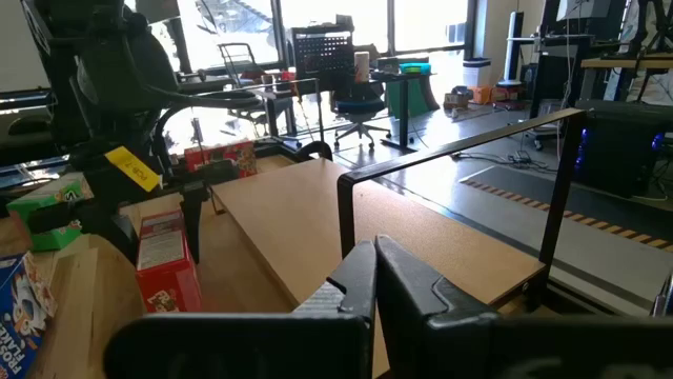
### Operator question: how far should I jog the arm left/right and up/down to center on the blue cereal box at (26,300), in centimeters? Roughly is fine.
29 centimeters to the left, 14 centimeters down

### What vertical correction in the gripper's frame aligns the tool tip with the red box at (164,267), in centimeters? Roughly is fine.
11 centimeters down

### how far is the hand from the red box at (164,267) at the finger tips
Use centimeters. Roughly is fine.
about 24 centimeters

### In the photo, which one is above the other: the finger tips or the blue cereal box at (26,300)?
the finger tips

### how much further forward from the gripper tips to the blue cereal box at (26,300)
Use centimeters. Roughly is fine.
about 15 centimeters

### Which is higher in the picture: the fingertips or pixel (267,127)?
pixel (267,127)

